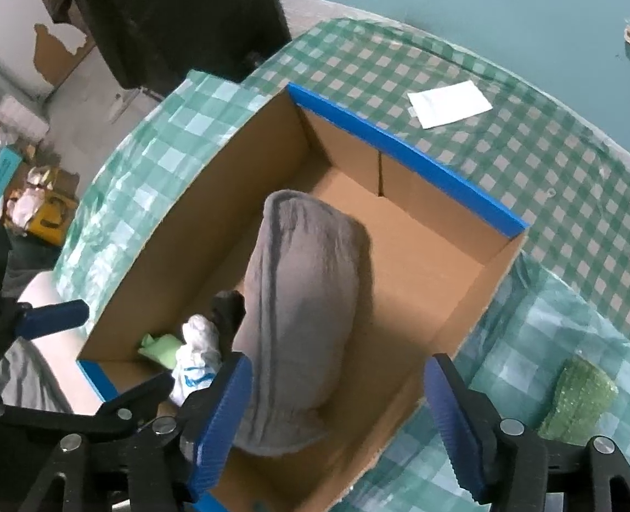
The checked worktop seen at (561, 176) and the spot at (185, 302) differ in depth, and the closer of them is the spot at (185, 302).
The distance between the lens and the green sponge seen at (580, 394) is 22.8 cm.
Checking the spot at (306, 91) against the spot at (584, 48), the farther from the camera turns out to be the spot at (584, 48).
The distance separating the checked worktop seen at (561, 176) and the green sponge seen at (580, 394) is roughly 59.8 cm.
The distance from the camera to the spot at (425, 316) is 29.2 cm.
Measured from the camera, the spot at (455, 215) is 25.2 cm away.
In this photo, of the spot at (366, 321) and the spot at (270, 27), the more distant one is the spot at (270, 27).
